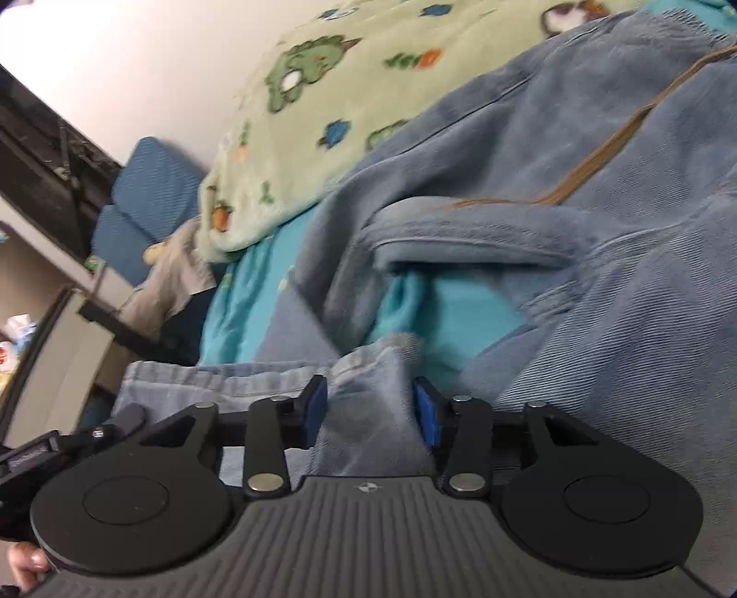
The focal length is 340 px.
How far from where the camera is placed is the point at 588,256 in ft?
0.406

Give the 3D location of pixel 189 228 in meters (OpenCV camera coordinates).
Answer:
(-0.554, -0.217, 0.928)

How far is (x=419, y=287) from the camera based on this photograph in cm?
23.0

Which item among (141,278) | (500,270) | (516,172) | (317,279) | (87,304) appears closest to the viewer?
(500,270)

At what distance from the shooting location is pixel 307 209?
51.4 cm

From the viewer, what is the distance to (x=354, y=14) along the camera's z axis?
1.590 feet

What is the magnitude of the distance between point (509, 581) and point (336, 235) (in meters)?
0.260

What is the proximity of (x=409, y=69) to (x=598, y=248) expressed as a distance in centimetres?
38.7

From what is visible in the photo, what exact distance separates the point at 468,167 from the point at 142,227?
1342mm

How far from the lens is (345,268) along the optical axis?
0.845 feet

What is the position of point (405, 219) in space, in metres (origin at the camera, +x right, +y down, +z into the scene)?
(0.020, -0.048, 0.199)

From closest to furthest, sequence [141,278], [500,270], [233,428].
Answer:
[233,428]
[500,270]
[141,278]

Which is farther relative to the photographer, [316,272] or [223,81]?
[223,81]

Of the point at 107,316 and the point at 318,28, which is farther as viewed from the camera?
the point at 107,316

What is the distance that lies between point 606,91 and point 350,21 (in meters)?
0.506

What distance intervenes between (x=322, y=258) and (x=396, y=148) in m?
0.124

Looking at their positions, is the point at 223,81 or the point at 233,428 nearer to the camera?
the point at 233,428

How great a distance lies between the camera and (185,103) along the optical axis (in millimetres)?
918

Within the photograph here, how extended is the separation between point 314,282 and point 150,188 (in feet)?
3.843

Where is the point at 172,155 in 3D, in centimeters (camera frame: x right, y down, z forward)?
(-71.3, -52.0, 100.5)

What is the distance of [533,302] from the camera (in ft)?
0.505

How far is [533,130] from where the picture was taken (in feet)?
0.750

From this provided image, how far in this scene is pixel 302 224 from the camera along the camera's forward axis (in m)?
0.500
